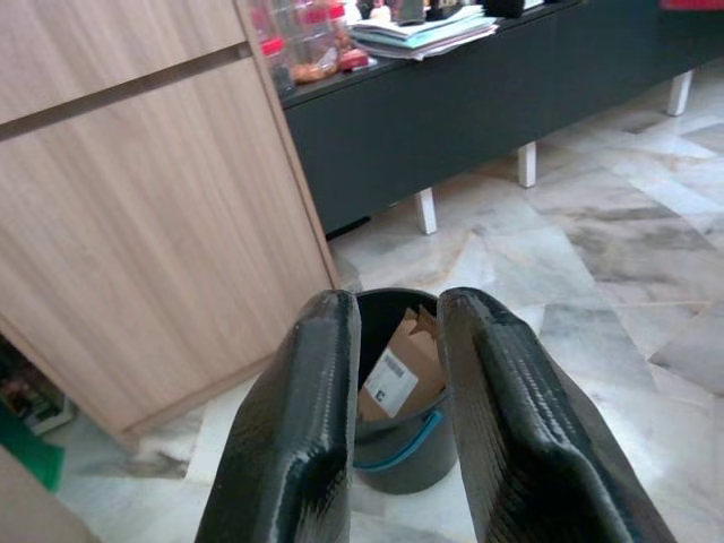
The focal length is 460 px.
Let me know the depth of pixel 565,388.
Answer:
About 0.064 m.
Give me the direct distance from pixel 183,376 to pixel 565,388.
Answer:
About 1.035 m.
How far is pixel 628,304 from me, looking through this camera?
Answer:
About 1.061 m.
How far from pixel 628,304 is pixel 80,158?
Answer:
About 1.137 m.
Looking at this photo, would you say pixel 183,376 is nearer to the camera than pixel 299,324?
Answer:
No.
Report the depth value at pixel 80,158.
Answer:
About 0.712 m.
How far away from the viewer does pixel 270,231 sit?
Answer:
About 0.914 m.
